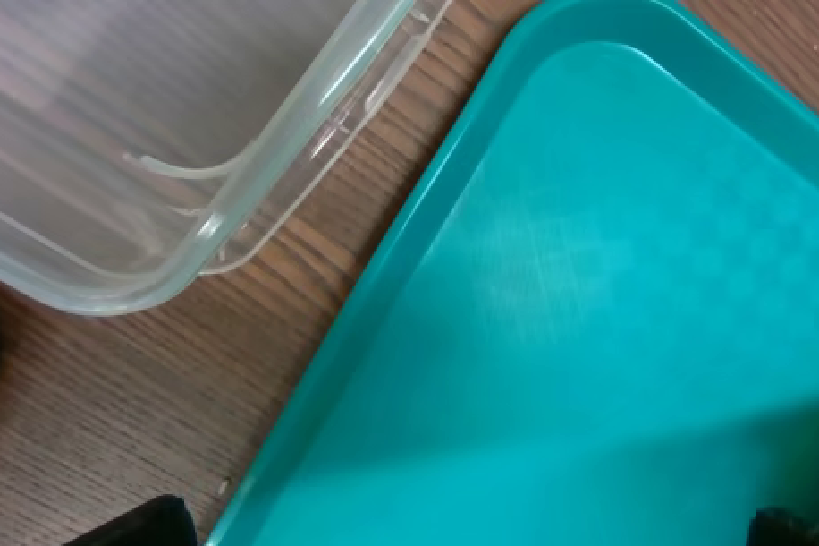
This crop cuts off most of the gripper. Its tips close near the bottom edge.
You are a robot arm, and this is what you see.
What's the forward offset of the teal tray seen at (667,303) from the fingertips along the tool axis (centimeters)? Return JSON.
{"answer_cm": 14}
Tell me whether the teal tray sits left of the fingers. Return JSON.
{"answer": false}
